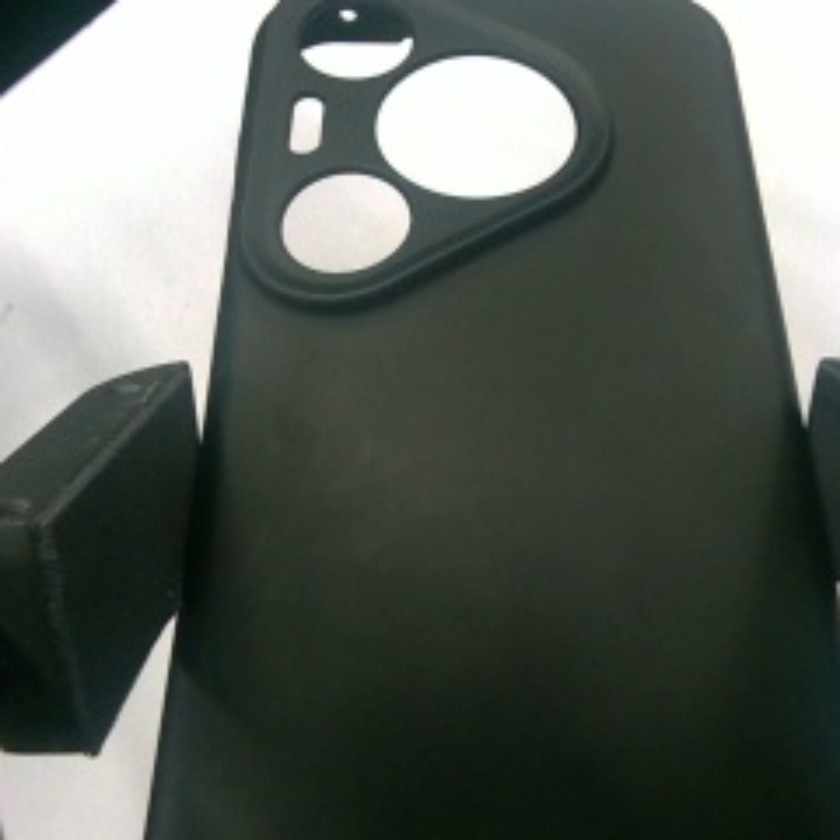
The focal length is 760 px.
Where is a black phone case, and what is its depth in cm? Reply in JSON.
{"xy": [512, 635], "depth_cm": 7.7}
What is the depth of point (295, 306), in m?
0.091
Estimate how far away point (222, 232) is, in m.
0.278
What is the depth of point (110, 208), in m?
0.309
